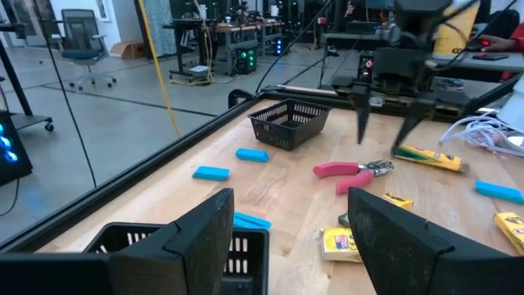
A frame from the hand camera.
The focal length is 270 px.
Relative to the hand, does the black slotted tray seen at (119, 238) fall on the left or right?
left
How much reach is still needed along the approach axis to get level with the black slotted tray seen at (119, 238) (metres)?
0.107
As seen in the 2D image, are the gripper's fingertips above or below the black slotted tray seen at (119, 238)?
above
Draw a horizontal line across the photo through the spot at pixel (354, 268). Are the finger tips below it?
no
